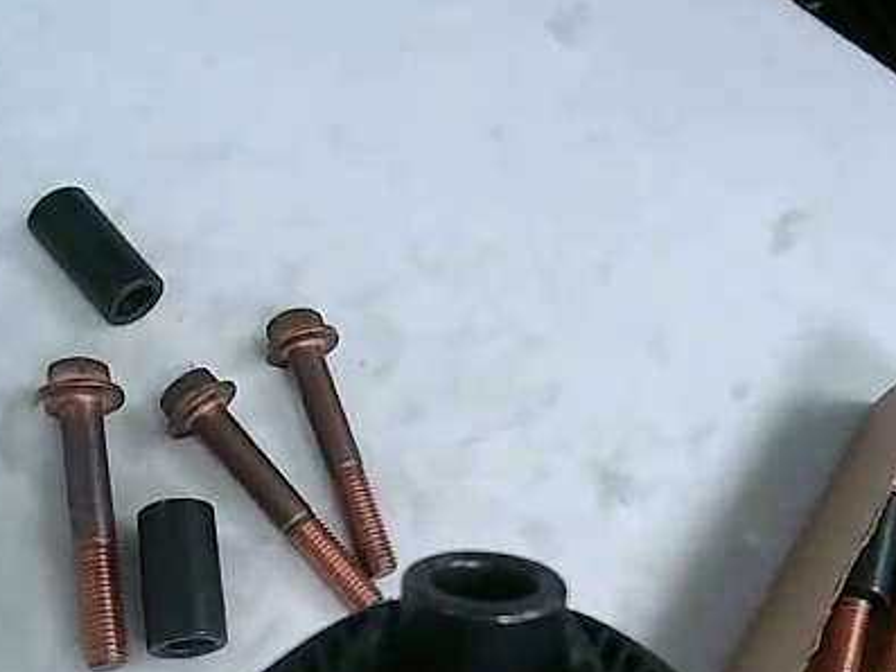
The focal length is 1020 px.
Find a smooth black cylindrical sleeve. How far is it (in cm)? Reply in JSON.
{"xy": [68, 224], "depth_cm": 25.4}
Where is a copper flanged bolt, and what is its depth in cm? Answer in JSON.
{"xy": [195, 400], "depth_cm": 23.9}
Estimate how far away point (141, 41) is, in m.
0.309
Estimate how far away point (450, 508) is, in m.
0.261
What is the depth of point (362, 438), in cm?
26.5
